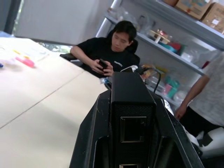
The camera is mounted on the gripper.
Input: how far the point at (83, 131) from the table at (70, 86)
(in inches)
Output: 19.8 inches
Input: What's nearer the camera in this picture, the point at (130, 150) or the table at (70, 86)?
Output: the point at (130, 150)
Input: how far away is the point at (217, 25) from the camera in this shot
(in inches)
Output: 54.7 inches
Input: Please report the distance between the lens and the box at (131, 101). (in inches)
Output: 2.5 inches
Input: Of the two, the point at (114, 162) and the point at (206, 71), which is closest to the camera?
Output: the point at (114, 162)
